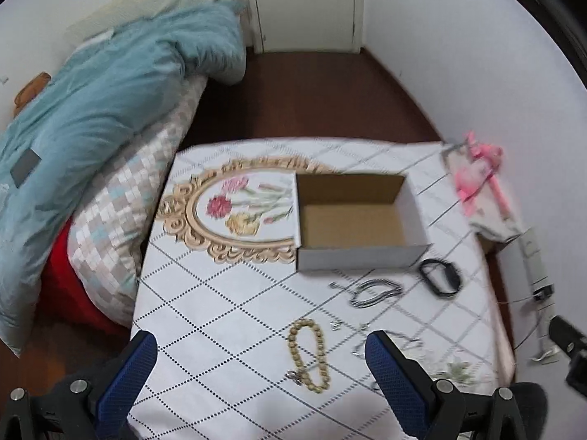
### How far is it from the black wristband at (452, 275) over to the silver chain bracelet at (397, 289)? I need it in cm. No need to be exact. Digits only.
10

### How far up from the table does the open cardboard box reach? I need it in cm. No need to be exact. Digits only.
7

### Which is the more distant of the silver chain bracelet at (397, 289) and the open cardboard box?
open cardboard box

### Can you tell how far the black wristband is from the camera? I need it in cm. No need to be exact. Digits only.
30

